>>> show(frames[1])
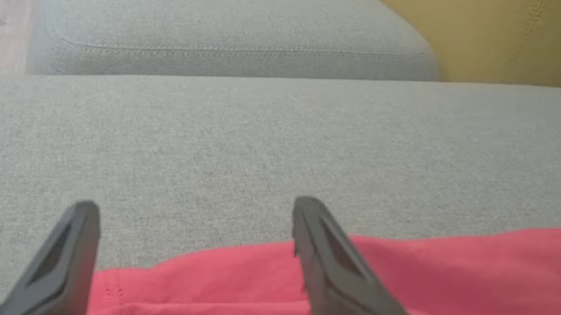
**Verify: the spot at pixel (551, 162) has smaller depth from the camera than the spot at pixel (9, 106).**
no

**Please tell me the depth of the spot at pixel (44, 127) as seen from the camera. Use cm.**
31.8

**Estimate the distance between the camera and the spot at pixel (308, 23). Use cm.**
67.9

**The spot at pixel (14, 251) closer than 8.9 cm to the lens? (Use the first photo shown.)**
no

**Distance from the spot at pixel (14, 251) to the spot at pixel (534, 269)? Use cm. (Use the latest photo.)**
25.3

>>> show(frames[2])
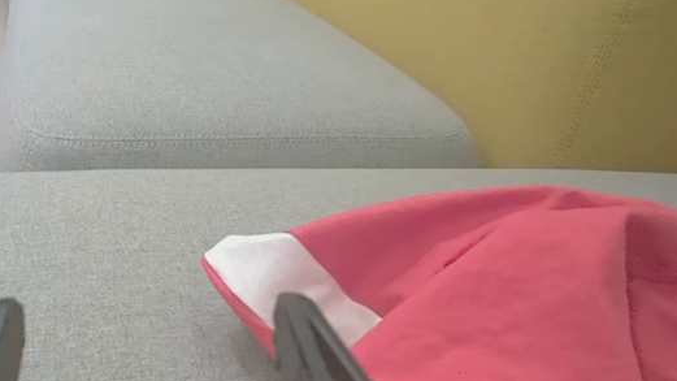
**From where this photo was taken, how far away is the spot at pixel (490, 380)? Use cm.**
25.2

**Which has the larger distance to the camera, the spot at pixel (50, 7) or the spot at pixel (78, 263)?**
spot at pixel (50, 7)

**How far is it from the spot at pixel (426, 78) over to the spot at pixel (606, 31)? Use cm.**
27.4

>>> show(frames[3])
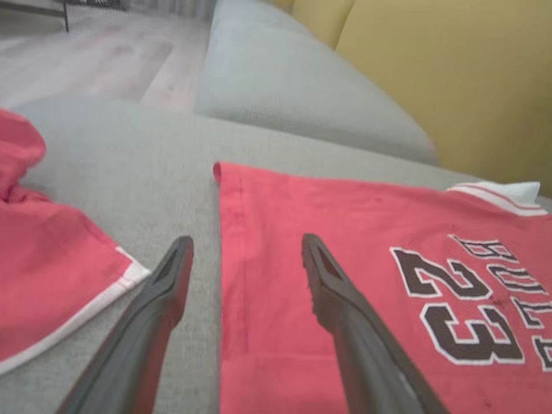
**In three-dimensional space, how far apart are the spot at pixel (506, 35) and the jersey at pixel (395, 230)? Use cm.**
66.6

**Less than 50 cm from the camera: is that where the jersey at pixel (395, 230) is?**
yes

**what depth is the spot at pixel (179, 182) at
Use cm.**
24.3

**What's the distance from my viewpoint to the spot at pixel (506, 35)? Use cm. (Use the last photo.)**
64.1

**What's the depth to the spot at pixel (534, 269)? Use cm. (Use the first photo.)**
25.6

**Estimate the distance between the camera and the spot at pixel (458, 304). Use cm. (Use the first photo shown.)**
23.6

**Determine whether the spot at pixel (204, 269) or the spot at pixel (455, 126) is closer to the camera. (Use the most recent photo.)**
spot at pixel (204, 269)

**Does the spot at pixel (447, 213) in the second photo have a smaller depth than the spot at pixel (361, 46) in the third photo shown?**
yes

